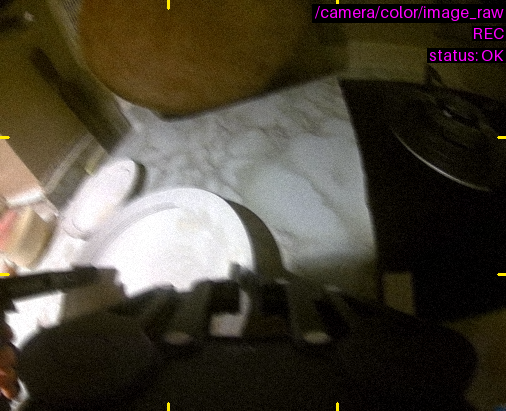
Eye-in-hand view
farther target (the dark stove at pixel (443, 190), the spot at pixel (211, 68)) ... the spot at pixel (211, 68)
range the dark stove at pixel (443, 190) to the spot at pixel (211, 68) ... 14.3 in
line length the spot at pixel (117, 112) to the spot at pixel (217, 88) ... 9.6 in
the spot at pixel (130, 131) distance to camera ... 18.1 in
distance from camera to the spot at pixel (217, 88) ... 14.1 in
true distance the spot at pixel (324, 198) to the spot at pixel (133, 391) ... 8.4 in
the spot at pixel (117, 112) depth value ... 16.9 in
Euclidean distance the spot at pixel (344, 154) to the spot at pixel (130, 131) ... 17.6 in
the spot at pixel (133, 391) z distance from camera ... 1.4 in
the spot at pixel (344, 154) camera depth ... 9.7 in
